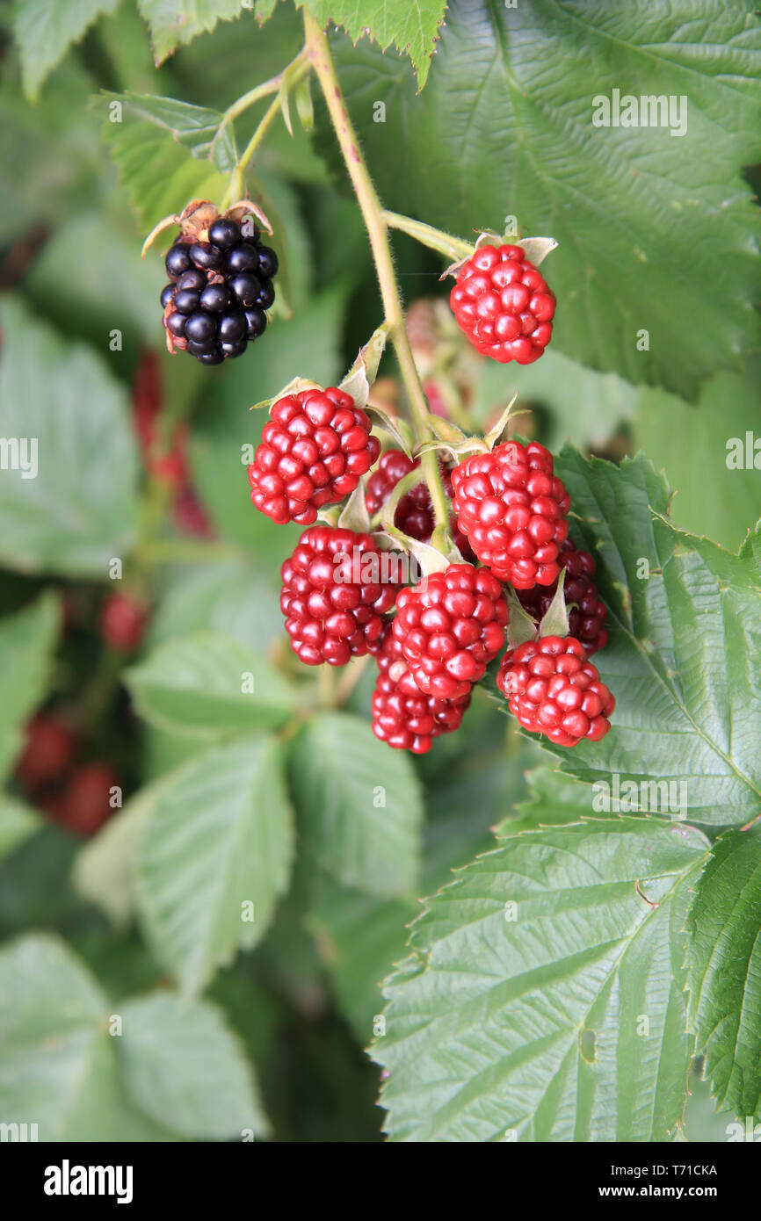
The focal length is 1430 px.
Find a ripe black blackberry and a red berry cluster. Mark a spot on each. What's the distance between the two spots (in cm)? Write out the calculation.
Ripe black blackberry: pixel (216, 284), depth ≈ 20.8 cm
Red berry cluster: pixel (445, 598), depth ≈ 19.4 cm
Difference across the image ≈ 5.6 cm
Depth difference = 20.8 − 19.4 = 1.4 cm
Straight-line distance = √(difference across the image² + depth difference²) = √(5.6² + 1.4²) = 5.8 cm
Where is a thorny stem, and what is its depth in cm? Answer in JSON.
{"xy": [378, 253], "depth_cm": 21.1}
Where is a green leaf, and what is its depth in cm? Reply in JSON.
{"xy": [547, 993], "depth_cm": 24.1}
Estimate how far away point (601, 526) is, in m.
0.229
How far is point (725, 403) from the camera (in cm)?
31.5
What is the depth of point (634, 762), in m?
0.234
